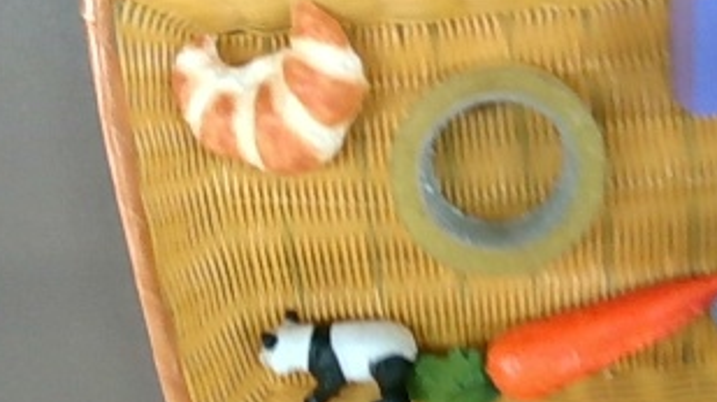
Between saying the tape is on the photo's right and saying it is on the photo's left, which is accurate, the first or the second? The first
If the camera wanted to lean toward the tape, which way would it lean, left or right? Right
